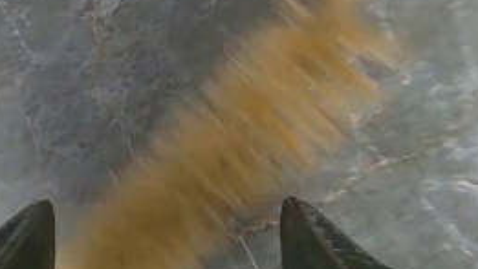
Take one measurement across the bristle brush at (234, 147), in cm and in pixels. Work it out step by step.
True size ≈ 2.8 cm
Endpoints: (185, 103), (281, 188)
Size in pixels = √((281 − 185)² + (188 − 103)²) = 128 px
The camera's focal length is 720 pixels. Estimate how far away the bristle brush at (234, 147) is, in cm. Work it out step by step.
Depth = focal length × true size / size in pixels = 720 × 2.8 / 128 = 15.7 cm
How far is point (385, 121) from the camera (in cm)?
15.0
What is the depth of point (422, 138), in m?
0.15
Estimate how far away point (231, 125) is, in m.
0.15
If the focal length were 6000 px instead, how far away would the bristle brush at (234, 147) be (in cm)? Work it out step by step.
Depth = focal length × true size / size in pixels = 6000 × 2.8 / 128 = 131.2 cm
